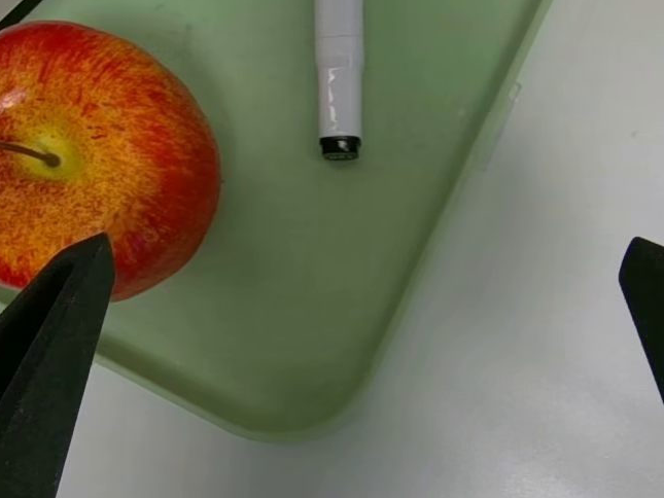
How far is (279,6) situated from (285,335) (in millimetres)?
112

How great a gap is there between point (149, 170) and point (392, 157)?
0.284 feet

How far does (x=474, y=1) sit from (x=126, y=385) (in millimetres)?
174

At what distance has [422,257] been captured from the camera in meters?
0.219

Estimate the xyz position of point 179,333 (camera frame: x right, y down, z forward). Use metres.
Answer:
(-0.053, 0.029, 0.227)

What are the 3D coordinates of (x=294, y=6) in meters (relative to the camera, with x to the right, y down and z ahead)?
(-0.013, -0.082, 0.231)

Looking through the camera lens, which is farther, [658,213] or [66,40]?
[658,213]

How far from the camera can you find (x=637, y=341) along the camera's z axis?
21.0cm

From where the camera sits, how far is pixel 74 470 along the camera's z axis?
0.229m

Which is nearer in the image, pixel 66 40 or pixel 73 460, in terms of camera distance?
pixel 66 40

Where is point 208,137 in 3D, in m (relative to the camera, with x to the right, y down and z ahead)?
(-0.035, -0.031, 0.190)

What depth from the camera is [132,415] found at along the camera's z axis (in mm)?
228

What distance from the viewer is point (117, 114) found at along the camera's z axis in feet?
0.538

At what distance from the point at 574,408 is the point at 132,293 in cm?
14.0

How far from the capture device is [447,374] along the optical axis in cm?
21.7

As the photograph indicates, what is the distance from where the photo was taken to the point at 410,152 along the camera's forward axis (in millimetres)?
222

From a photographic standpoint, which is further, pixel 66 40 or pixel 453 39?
pixel 453 39

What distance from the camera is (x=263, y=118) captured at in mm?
229

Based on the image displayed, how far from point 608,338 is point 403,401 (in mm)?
68

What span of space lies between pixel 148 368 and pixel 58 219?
80 millimetres

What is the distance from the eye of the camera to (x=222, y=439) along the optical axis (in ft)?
0.734
